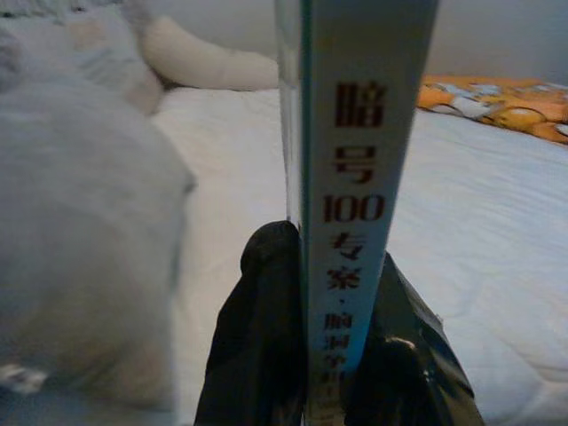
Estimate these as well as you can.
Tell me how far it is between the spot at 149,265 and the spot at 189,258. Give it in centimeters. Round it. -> 16 cm
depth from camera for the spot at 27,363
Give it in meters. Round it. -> 0.22 m
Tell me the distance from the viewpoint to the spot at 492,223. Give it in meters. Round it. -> 0.56 m
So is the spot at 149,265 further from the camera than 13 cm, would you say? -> Yes
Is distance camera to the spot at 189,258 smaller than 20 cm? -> No
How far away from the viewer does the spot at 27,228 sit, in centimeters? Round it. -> 23 cm
